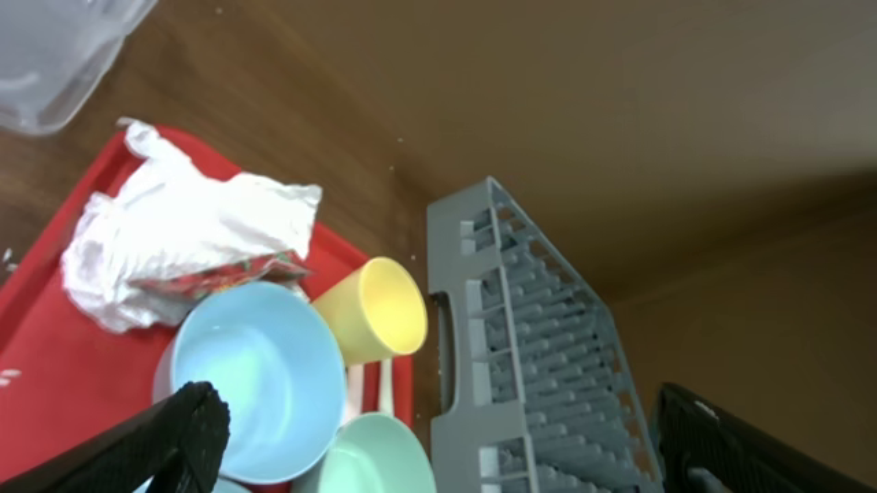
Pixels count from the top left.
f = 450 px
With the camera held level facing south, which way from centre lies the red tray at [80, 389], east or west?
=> east
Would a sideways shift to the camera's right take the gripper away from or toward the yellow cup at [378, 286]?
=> away from
